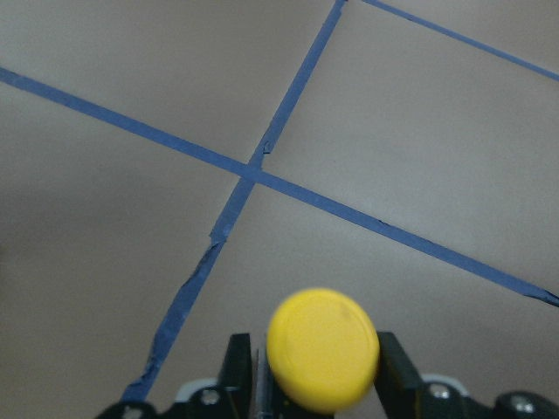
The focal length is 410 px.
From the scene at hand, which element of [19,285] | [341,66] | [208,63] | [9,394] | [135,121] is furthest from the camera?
[341,66]

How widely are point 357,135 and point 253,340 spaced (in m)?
0.163

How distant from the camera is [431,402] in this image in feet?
0.347

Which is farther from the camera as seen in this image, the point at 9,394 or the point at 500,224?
the point at 500,224

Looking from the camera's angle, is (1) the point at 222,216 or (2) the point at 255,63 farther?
(2) the point at 255,63

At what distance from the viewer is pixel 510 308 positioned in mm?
244

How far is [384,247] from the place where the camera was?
0.250 metres

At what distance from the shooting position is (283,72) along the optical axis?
1.020ft

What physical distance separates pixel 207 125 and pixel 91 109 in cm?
7.4

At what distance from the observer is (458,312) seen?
237mm

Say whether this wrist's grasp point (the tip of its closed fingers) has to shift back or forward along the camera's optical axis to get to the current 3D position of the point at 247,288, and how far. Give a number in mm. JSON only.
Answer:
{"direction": "forward", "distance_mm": 60}

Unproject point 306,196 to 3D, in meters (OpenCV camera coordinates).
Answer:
(0.016, -0.008, 0.257)

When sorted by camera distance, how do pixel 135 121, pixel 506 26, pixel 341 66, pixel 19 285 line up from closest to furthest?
1. pixel 19 285
2. pixel 135 121
3. pixel 341 66
4. pixel 506 26

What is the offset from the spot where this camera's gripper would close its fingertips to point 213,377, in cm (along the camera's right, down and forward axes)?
(-4.4, 2.3, 3.4)

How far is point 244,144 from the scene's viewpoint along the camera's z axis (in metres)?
0.269

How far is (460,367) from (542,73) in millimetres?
301

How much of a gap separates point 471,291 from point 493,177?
97mm

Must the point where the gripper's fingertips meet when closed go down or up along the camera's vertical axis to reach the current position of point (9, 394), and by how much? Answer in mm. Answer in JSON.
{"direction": "down", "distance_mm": 23}

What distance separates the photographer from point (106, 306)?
0.662 ft

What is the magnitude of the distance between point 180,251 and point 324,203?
0.305 feet

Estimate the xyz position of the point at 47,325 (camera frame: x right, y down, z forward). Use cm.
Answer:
(-11.1, 5.5, 19.2)

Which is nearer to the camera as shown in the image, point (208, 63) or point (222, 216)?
point (222, 216)

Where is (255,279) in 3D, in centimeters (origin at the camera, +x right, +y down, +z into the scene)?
(-1.4, 3.9, 22.3)

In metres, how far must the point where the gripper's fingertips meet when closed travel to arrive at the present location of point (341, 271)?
0.082

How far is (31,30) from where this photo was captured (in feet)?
0.934

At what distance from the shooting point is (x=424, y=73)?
1.124ft

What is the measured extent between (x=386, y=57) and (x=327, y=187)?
0.499ft
